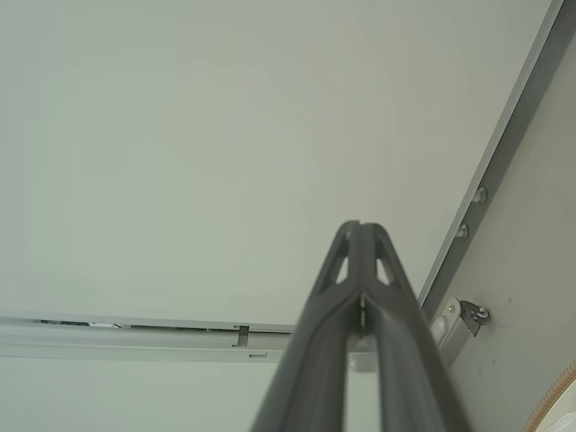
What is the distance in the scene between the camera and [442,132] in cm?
66.3

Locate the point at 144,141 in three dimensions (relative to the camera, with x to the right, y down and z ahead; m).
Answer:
(-0.225, -0.119, 0.663)

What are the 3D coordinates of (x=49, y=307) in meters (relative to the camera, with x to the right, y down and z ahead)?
(-0.476, 0.185, 0.868)

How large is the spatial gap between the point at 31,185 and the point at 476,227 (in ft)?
2.770

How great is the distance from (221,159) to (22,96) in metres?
0.292

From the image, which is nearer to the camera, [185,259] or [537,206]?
[537,206]

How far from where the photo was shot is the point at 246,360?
82.4 cm

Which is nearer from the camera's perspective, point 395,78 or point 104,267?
point 395,78

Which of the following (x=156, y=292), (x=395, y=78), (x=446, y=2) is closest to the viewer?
(x=446, y=2)

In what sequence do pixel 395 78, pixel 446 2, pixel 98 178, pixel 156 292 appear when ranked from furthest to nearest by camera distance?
pixel 156 292 → pixel 98 178 → pixel 395 78 → pixel 446 2

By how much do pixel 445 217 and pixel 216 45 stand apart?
1.742 feet

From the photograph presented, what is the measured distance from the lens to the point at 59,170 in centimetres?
68.4

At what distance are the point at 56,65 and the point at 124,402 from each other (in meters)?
0.559

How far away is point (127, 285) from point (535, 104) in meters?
0.866

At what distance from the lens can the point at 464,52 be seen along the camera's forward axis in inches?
22.88

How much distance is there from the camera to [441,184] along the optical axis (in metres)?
0.723

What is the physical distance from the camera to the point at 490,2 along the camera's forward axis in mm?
537

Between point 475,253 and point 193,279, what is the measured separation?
0.600m

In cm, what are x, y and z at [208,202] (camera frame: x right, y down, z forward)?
(-13.8, -2.5, 73.6)

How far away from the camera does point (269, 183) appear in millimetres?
721

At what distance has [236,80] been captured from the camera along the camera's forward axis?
2.007 feet

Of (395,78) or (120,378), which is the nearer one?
(395,78)

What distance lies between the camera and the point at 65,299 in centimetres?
85.6
